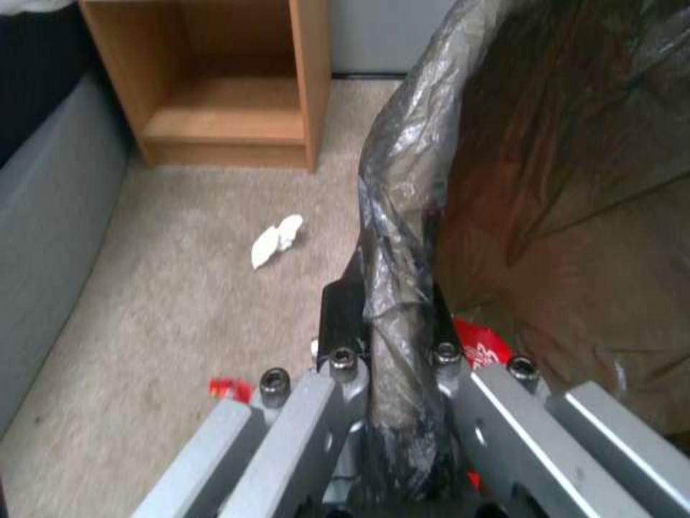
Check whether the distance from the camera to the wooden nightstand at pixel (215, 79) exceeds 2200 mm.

No

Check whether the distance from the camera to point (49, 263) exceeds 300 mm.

Yes

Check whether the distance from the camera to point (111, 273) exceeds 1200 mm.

No

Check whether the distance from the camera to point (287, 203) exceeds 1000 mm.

No

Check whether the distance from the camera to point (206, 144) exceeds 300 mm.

Yes

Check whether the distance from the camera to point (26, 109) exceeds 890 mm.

No

